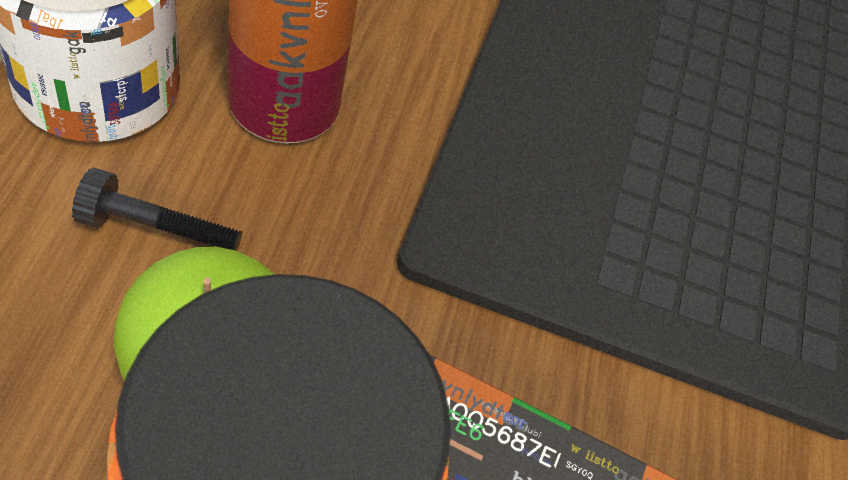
The actual distance between the bolt at <107, 203> and the laptop at <658, 191> is close to 25cm.
Measured from the camera, the spot at <563, 52> is 49cm away.
Between the bolt at <107, 203> and the laptop at <658, 191>, the one lying at greater depth is the laptop.
The spot at <748, 193> is at a depth of 46cm.
The range from the camera to the spot at <631, 187> is 44cm.
Of the two, the spot at <798, 263> and the spot at <111, 364>, the one nearest the camera is the spot at <111, 364>.
The distance between the lens and the spot at <225, 50> is 46cm.
Seen from the camera, the spot at <147, 239> lies at a depth of 40cm.
